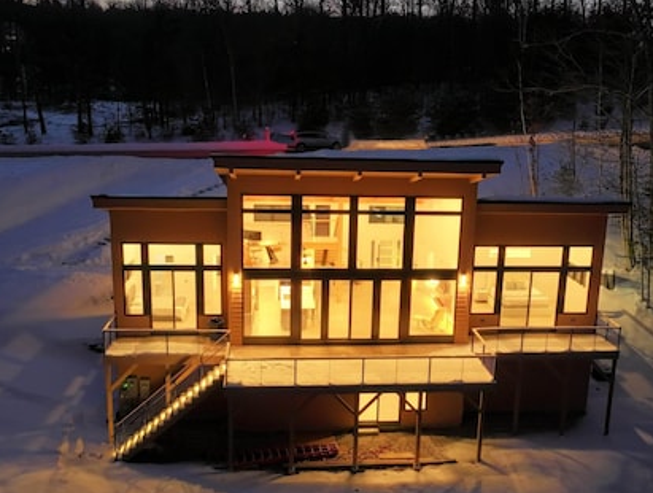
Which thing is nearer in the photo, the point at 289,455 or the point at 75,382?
the point at 289,455

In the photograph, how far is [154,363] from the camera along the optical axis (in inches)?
530

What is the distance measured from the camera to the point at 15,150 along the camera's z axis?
31.7 metres

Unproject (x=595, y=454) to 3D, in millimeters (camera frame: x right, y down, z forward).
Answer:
(5687, 4393, 12590)

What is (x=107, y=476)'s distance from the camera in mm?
11845

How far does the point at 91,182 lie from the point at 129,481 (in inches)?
775

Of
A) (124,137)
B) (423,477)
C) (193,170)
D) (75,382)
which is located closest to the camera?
(423,477)

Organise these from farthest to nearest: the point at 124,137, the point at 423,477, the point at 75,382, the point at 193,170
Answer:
the point at 124,137 → the point at 193,170 → the point at 75,382 → the point at 423,477

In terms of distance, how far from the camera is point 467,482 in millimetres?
11636

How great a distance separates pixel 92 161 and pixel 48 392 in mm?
17101

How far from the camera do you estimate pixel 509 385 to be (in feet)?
46.0

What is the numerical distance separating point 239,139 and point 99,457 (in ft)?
81.7

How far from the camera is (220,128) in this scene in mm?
37101

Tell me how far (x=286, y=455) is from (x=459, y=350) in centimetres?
438

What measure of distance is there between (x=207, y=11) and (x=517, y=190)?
25252 millimetres

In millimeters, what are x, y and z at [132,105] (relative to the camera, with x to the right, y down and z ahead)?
(-12231, -8858, 39929)

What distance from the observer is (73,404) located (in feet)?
48.0

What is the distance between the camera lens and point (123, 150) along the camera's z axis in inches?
1245

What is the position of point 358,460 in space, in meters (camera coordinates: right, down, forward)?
(0.66, 4.45, 12.59)

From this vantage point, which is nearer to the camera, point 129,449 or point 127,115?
point 129,449

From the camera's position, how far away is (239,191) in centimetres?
1298

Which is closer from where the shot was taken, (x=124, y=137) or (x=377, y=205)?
(x=377, y=205)

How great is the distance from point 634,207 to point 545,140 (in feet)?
34.8
